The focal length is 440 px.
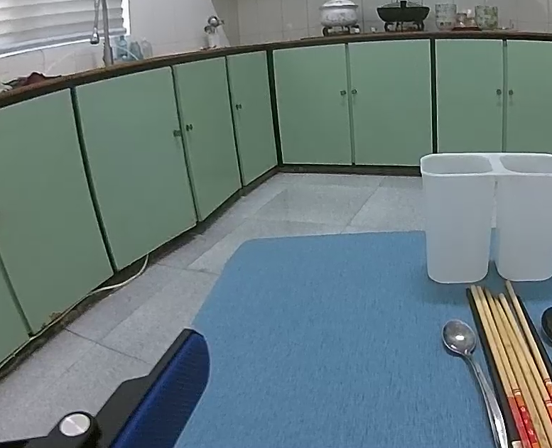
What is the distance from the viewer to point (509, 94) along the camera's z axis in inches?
71.38

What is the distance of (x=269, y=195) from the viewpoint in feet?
7.299

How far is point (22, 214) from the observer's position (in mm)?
1167

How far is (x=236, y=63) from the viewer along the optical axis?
2.067 metres

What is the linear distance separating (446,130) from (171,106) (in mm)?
1337

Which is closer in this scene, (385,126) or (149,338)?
(149,338)

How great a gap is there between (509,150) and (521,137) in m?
0.095

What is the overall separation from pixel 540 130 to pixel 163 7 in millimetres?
2155

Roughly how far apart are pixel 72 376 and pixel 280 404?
103.8cm

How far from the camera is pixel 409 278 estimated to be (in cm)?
43.6

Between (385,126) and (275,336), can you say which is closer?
(275,336)

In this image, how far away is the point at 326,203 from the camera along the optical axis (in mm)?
2031

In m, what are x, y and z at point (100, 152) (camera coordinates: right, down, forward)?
(-0.620, -0.235, 1.415)

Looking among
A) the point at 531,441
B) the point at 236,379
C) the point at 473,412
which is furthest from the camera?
the point at 236,379

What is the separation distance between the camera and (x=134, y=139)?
1.538 m

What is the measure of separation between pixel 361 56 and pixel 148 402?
2.248m

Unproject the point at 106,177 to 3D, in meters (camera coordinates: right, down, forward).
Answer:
(-0.606, -0.154, 1.451)

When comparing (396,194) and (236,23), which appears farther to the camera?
(236,23)

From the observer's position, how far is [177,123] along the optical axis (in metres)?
1.719

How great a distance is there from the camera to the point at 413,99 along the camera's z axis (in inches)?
81.23

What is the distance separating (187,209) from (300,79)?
3.295 ft

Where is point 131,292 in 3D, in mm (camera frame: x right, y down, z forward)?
(-528, 244, 1501)

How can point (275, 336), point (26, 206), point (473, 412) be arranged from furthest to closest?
point (26, 206)
point (275, 336)
point (473, 412)
